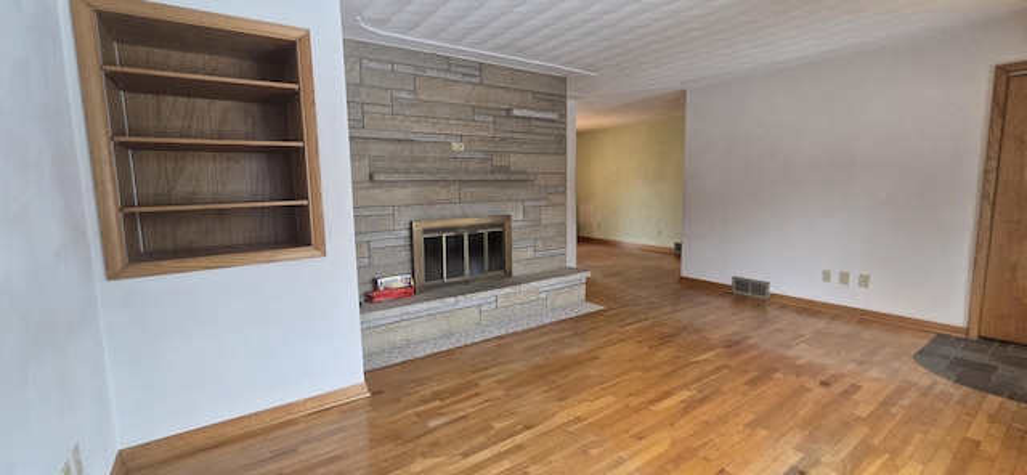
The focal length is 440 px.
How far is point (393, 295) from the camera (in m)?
3.297
